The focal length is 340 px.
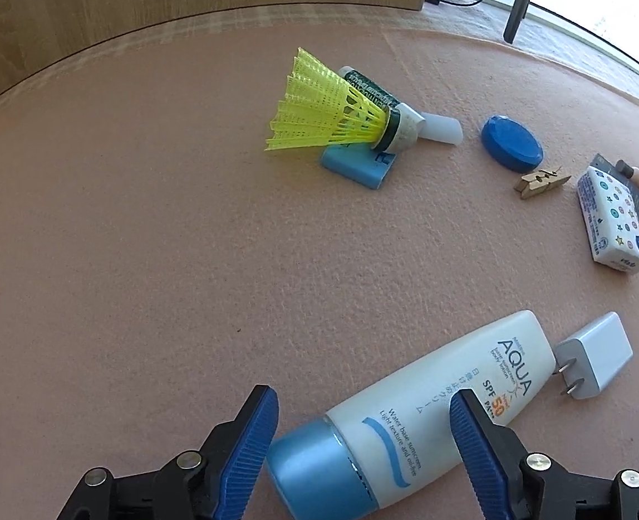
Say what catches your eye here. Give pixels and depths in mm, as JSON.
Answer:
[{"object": "sunscreen bottle", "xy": [434, 412], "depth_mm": 116}]

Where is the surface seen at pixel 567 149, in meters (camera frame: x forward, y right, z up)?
(0.264, 0.239, 0.120)

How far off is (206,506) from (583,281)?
0.263m

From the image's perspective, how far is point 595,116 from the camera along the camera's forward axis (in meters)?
0.313

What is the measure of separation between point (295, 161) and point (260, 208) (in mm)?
41

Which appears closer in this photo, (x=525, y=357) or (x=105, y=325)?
(x=525, y=357)

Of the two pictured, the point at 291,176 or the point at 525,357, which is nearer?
the point at 525,357

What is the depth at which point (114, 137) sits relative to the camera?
220 millimetres

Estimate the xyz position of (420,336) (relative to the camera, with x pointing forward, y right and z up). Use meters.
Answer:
(0.173, 0.053, -0.040)

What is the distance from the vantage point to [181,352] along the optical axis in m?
0.160

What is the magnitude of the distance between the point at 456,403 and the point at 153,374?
14.2cm

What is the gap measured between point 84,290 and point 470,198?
0.253 meters

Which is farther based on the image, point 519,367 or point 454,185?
point 454,185

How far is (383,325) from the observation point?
17.4cm

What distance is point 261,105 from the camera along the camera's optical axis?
0.239m

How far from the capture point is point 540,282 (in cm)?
19.4

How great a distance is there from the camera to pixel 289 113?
17.7 cm

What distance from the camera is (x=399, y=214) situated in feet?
0.670
